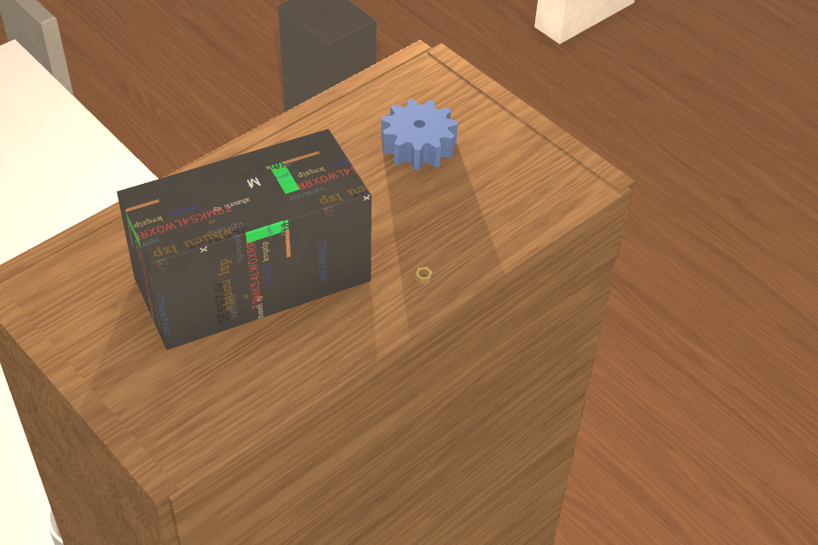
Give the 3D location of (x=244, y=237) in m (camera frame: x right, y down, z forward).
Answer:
(-0.093, -0.020, 0.713)

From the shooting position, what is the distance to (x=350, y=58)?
2.871 meters

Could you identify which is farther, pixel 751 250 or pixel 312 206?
pixel 751 250

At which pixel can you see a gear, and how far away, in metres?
(418,134), 0.859 metres

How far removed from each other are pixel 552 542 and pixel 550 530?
4.7 centimetres

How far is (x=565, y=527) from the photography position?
7.828 feet

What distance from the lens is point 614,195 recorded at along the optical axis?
851mm

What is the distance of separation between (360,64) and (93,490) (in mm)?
2197

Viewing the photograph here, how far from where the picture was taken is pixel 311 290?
0.774 metres

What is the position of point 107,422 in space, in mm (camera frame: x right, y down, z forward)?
(-171, 85, 717)

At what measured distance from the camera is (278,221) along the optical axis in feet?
2.357

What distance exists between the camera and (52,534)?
1.214 meters

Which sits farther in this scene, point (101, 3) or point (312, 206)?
point (101, 3)

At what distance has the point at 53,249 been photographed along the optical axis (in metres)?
0.804

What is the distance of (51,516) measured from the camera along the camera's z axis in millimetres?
1234

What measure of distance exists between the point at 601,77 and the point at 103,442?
2.716 meters

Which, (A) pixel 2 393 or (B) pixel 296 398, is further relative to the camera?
(A) pixel 2 393

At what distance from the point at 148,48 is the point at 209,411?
2.720 metres

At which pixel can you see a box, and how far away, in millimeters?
(248, 237), 715 millimeters
